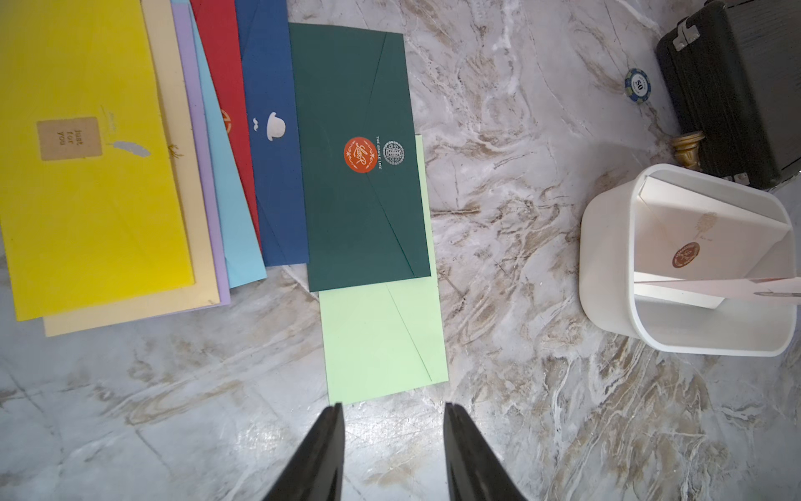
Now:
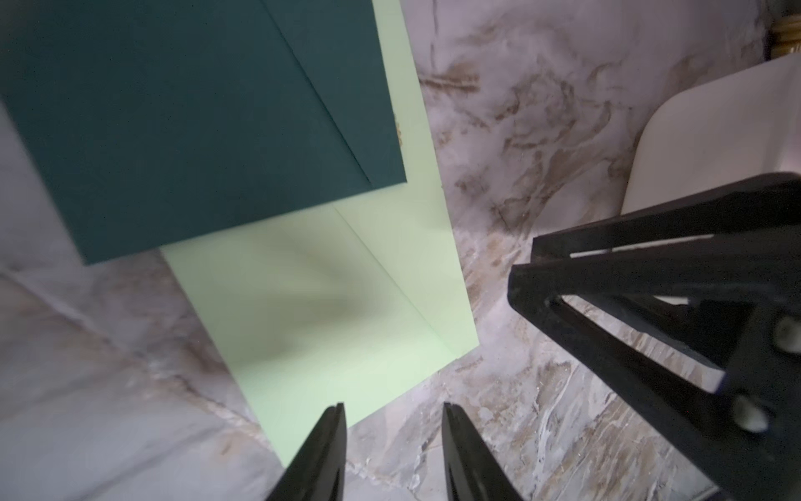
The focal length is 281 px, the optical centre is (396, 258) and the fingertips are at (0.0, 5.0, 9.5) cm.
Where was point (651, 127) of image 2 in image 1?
[586, 213]
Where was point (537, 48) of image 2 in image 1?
[507, 189]
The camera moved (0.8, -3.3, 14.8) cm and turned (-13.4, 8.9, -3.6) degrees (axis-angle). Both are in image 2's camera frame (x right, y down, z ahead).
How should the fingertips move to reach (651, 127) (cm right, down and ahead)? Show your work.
Same point in image 1: (586, 213)
Lens distortion: small
With the camera's turn undone = (586, 213) rotated by (13.4, -8.9, 3.6) degrees = (541, 160)
Parallax in x = 541 - 651 = -110 px
Pixels from centre = 541 - 396 = 145 px
Depth = (focal length * move right - pixels from centre * move ahead) / parallax = (281 * 0.8 - 145 * 14.8) / (-110) = (224.8 - 2146) / (-110) = -1921.2 / (-110) = 17.5 cm
Right of the camera ≈ 16.0 cm
Down from the camera ≈ -7.7 cm
From the fingertips = (right, down, depth) - fingertips = (16.0, -7.7, 17.5) - (0.0, 5.0, 9.5) = (16.0, -12.7, 8.0) cm
Between the fingers? no
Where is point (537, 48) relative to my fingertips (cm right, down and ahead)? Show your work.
Same point in image 1: (507, 189)
Lens distortion: small
With the camera's turn undone = (507, 189) rotated by (13.4, -8.9, 3.6) degrees = (472, 126)
Parallax in y = 126 - 48 = 78 px
Pixels from centre = 126 - 258 = -132 px
Depth = (focal length * move down - pixels from centre * move ahead) / parallax = (281 * (-3.3) - (-132) * 14.8) / 78 = (-927.3 - (-1953.6)) / 78 = 1026.3 / 78 = 13.2 cm
Right of the camera ≈ 6.7 cm
Down from the camera ≈ -9.3 cm
From the fingertips = (right, down, depth) - fingertips = (6.7, -9.3, 13.2) - (0.0, 5.0, 9.5) = (6.7, -14.3, 3.7) cm
Between the fingers? no
